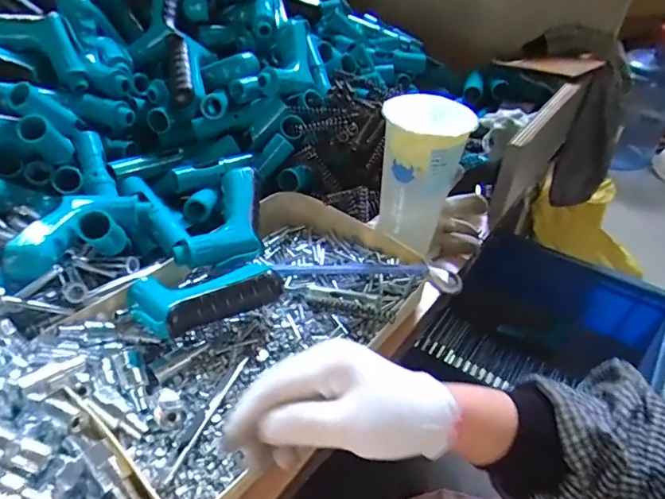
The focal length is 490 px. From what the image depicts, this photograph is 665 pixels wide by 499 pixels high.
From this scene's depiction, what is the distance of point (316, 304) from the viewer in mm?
469

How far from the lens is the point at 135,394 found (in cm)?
39.4

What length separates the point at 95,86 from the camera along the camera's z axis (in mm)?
573

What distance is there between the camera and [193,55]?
61.7 centimetres

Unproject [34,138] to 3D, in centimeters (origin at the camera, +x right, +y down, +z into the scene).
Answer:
(-29.7, -11.0, 48.3)

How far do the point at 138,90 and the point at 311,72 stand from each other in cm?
22.7

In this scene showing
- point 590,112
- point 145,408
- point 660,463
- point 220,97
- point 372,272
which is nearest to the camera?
point 660,463

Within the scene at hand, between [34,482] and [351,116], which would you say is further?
[351,116]

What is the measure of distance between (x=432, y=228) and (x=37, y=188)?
1.398 ft

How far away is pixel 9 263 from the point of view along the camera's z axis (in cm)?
41.4

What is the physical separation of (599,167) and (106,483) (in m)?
0.870

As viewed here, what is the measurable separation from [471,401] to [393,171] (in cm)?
24.3

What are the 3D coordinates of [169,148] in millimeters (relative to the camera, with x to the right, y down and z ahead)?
(-213, -132, 634)

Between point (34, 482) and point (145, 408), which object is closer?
point (34, 482)

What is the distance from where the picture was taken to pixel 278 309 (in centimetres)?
47.3

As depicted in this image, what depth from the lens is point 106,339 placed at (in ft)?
1.452

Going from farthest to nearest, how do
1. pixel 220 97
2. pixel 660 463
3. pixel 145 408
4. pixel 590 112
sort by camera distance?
pixel 590 112, pixel 220 97, pixel 145 408, pixel 660 463

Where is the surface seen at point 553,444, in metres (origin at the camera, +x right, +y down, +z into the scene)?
(0.145, 0.128, 0.319)

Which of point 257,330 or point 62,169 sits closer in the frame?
point 257,330

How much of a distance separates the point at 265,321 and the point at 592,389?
282 mm

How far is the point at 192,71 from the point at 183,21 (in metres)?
0.118

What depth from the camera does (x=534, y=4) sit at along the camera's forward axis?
825 mm

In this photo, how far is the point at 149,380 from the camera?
0.406 m
